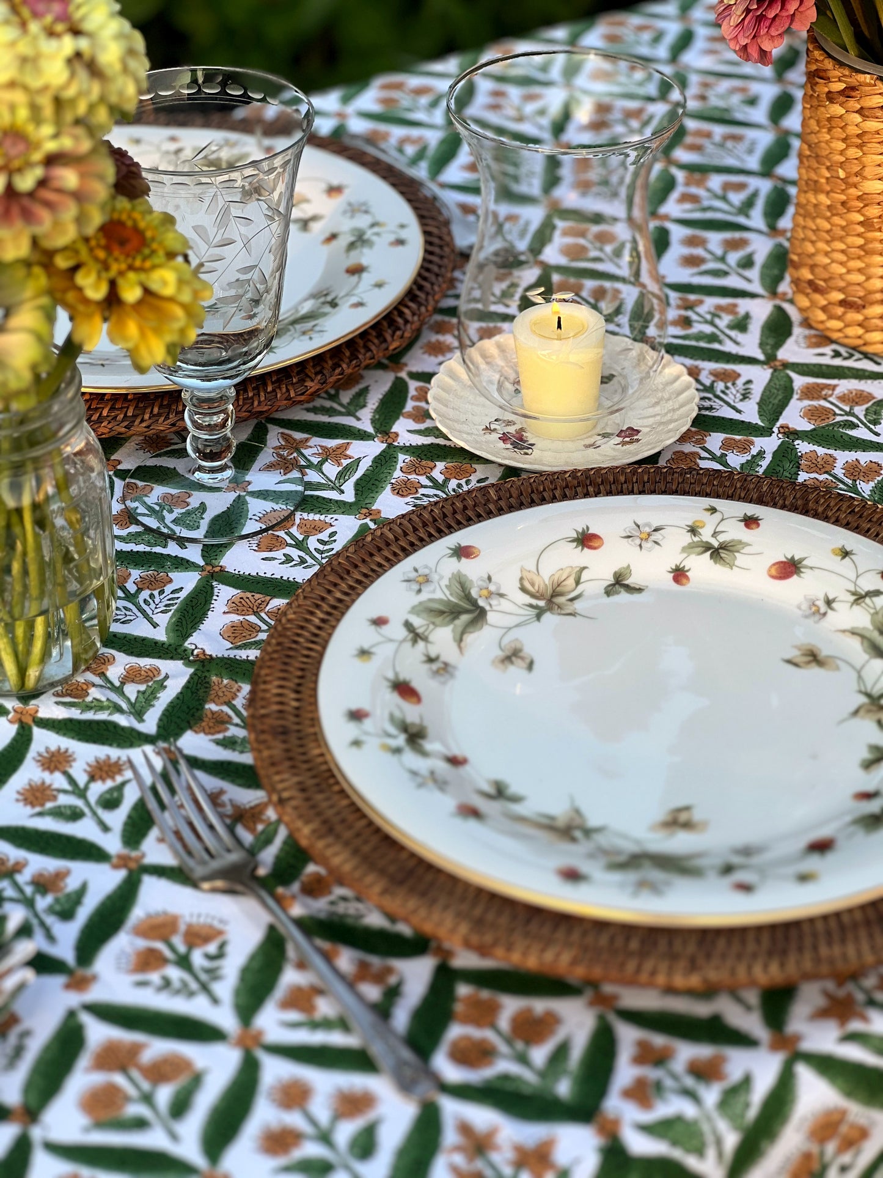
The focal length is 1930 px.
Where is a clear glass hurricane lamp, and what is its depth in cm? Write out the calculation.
Position in the image: (564, 236)
Endpoints: (561, 437), (567, 48)
Span in the image = √((567 - 561)² + (437 - 48)²) = 389 px
Actual span ≈ 19.8 cm
Distance from the camera = focal length × actual span / span in the image = 1930 × 19.8 / 389 = 98.2 cm
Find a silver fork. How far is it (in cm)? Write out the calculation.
Position in the image: (238, 874)
Endpoints: (132, 761), (432, 1097)
Span in the image = √((432 - 132)² + (1097 - 761)²) = 450 px
Actual span ≈ 18.1 cm
Distance from the camera = focal length × actual span / span in the image = 1930 × 18.1 / 450 = 77.6 cm
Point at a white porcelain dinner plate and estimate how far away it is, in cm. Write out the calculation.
Position in the image: (321, 260)
Endpoints: (59, 342), (416, 214)
Span in the image = √((416 - 59)² + (342 - 214)²) = 379 px
Actual span ≈ 21.4 cm
Distance from the camera = focal length × actual span / span in the image = 1930 × 21.4 / 379 = 109.0 cm
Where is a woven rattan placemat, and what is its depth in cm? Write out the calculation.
Position in the image: (319, 365)
Endpoints: (100, 436), (450, 238)
Span in the image = √((450 - 100)² + (436 - 238)²) = 402 px
Actual span ≈ 21.1 cm
Distance from the camera = focal length × actual span / span in the image = 1930 × 21.1 / 402 = 101.3 cm
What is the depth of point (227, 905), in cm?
77.8
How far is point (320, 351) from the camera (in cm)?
100.3
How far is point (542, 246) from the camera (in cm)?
98.9
